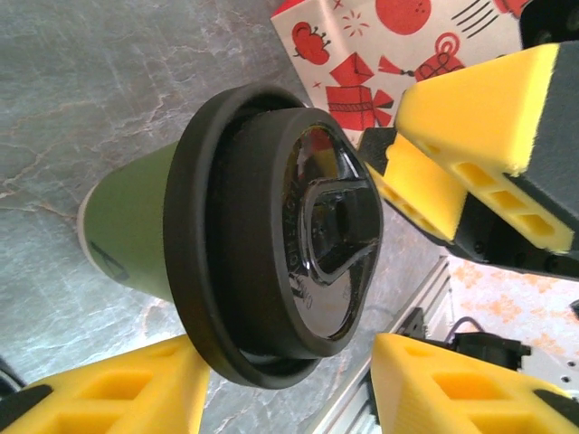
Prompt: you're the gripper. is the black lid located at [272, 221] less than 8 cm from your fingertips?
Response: Yep.

